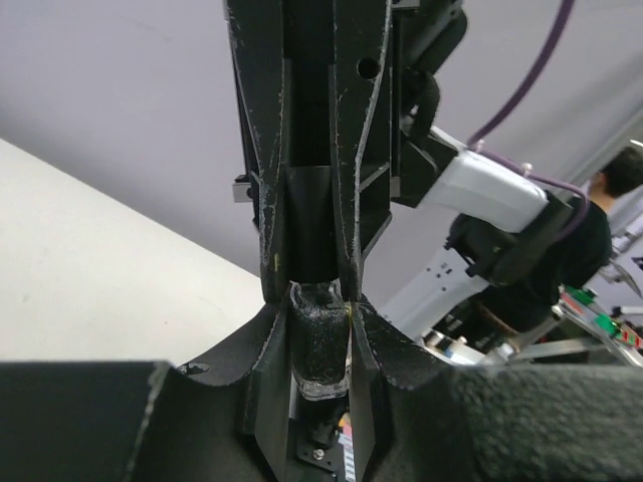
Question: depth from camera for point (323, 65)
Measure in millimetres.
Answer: 145

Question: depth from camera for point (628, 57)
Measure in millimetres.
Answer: 651

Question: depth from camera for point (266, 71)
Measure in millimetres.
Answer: 141

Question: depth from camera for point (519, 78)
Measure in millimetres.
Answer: 666

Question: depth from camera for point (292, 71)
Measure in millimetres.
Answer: 144

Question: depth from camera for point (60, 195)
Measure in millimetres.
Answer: 652

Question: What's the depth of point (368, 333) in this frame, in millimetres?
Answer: 97

